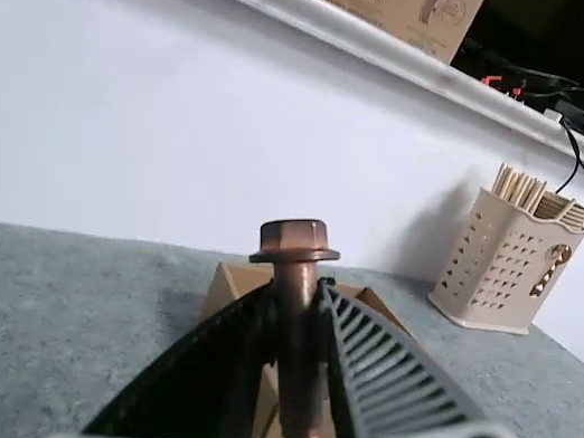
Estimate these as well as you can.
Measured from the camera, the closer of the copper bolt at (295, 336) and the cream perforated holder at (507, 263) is the copper bolt.
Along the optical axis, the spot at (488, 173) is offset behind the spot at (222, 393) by 568 millimetres.
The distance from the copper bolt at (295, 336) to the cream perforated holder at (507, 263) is 526 millimetres.
